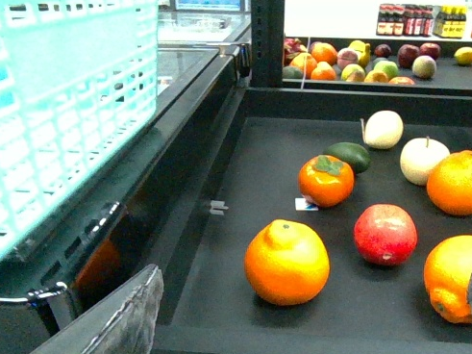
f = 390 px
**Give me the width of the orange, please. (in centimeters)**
9.3

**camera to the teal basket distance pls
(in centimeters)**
27.4

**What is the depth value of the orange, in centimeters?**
40.1

